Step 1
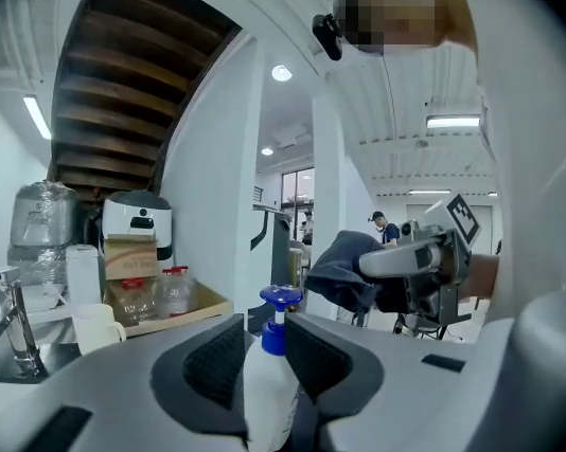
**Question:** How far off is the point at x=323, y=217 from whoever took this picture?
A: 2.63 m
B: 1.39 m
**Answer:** B

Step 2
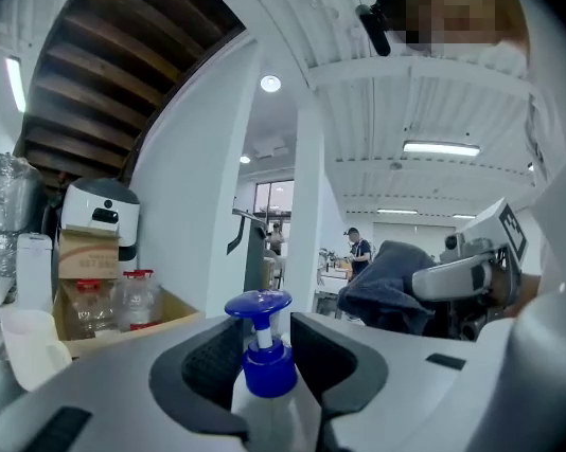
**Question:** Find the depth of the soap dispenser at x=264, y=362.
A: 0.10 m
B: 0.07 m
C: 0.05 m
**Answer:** B

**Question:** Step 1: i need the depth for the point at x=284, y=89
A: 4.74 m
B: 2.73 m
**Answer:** B

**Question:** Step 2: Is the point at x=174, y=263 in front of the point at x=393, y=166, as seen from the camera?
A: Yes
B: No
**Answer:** A

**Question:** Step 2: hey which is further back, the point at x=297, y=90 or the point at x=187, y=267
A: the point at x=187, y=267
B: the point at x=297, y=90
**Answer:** B

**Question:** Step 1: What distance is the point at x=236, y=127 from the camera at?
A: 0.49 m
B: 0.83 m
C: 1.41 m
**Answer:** B

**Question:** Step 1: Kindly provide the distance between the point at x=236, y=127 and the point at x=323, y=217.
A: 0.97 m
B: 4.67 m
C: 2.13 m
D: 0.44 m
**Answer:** A

